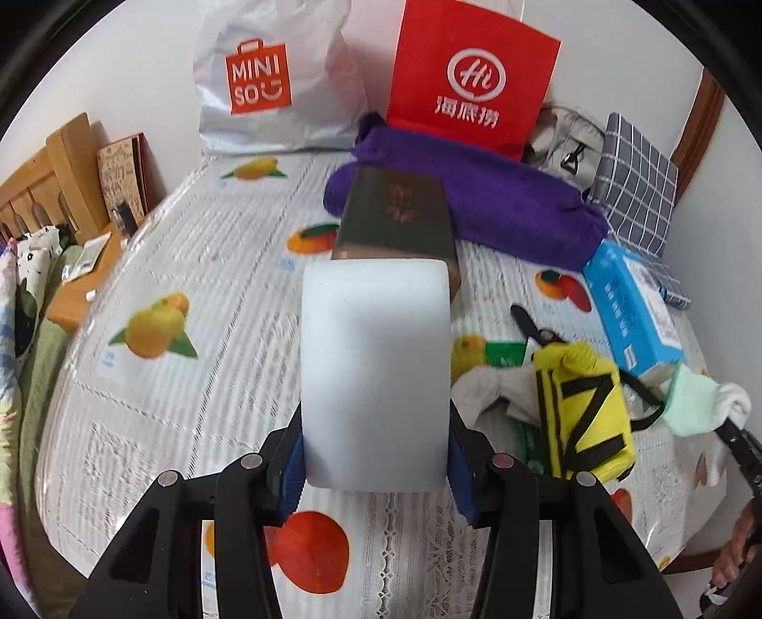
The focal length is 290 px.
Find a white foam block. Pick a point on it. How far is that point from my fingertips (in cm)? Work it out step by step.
Where the fingertips would meet: pixel (375, 407), depth ~ 13.1 cm
White foam block: pixel (374, 319), depth ~ 9.5 cm
Ahead = object depth - fingertip depth = 9.5 - 13.1 = -3.6 cm
Right of the fingertips ~ 0.0 cm
Down from the fingertips ~ -3.9 cm
Total distance = sqrt(ahead**2 + right**2 + down**2) = sqrt((-3.6)**2 + 0.0**2 + (-3.9)**2) = 5.3 cm
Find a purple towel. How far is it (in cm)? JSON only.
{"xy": [509, 207], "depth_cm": 33.0}
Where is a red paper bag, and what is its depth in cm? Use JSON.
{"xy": [493, 95], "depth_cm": 29.0}
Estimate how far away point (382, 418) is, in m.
0.091
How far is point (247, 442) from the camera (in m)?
0.152
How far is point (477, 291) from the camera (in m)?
0.245
